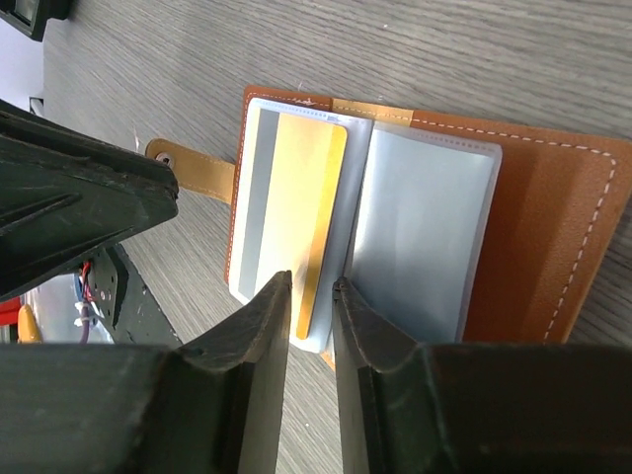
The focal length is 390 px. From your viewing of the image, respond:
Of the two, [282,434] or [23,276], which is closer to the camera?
[23,276]

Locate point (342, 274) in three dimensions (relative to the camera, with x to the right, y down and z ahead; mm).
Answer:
(9, 14, 146)

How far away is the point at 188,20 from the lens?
0.223 metres

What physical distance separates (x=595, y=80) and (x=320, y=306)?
0.110 m

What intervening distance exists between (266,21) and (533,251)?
148 mm

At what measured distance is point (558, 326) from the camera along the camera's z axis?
100 mm

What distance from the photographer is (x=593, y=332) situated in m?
0.097

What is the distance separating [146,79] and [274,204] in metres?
0.180

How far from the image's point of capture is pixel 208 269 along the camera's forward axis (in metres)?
0.234

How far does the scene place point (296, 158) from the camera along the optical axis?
0.482 ft

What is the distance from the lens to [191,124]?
23.2 cm

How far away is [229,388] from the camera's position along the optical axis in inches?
1.94

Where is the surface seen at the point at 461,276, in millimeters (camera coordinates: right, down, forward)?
(39, 11, 104)

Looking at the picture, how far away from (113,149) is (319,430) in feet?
0.507

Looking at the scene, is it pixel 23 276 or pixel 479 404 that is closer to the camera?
pixel 479 404

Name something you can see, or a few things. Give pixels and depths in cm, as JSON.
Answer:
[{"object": "yellow card", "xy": [301, 197], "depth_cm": 14.7}]

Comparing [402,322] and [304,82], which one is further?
[304,82]

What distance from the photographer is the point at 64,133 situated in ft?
0.512
